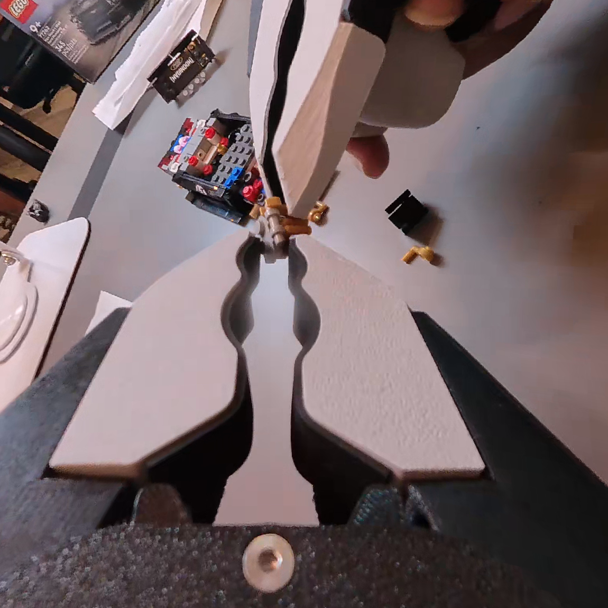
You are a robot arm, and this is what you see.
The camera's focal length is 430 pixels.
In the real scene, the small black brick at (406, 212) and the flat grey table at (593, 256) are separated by 0.075 m, point to point.
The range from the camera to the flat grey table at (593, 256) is 0.167 m.
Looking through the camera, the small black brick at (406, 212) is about 0.204 m away.
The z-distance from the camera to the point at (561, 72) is 0.197 m.
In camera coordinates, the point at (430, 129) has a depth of 0.227 m.
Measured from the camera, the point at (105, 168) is 0.441 m away.
